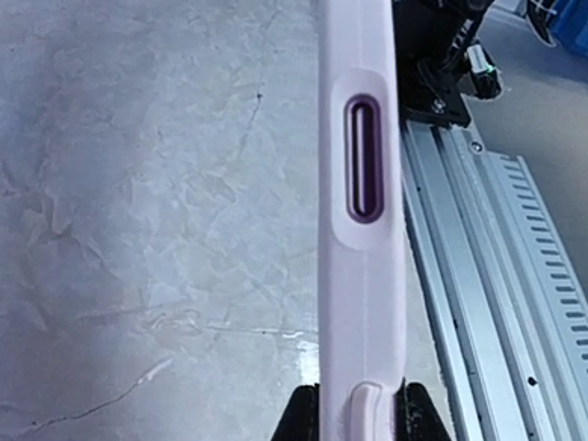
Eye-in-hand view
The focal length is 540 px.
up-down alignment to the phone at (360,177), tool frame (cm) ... up 5.0
